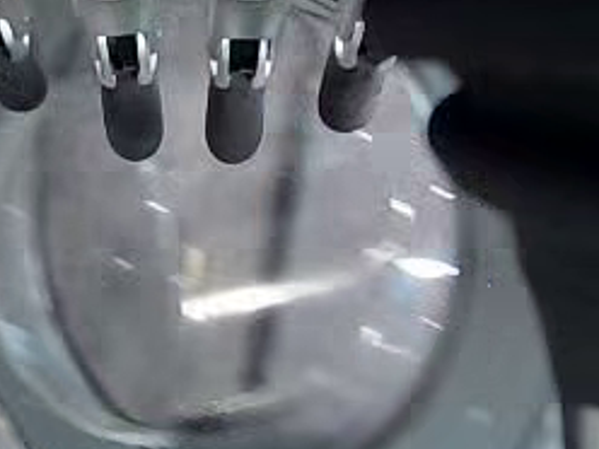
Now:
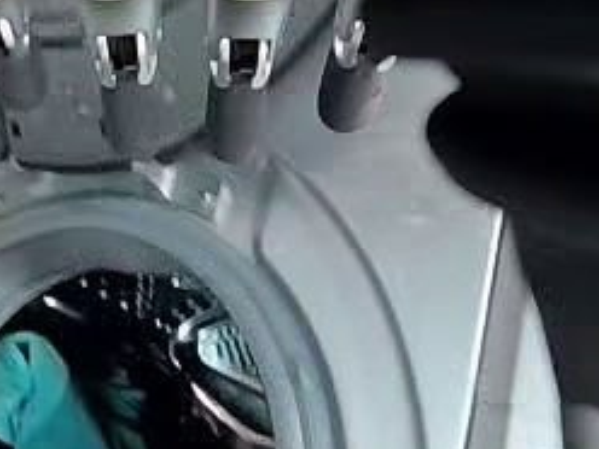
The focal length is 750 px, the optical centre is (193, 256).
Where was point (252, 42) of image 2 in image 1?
on the gripper
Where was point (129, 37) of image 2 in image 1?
on the gripper
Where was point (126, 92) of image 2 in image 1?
on the gripper
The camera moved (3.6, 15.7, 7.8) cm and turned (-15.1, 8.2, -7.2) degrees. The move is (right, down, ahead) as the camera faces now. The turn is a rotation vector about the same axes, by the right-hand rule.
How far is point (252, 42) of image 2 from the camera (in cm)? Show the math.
In image 1: it moves with the camera, so can't triangulate
Estimated depth ≈ 14.8 cm
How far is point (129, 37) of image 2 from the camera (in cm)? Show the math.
In image 1: it moves with the camera, so can't triangulate
Estimated depth ≈ 14.3 cm
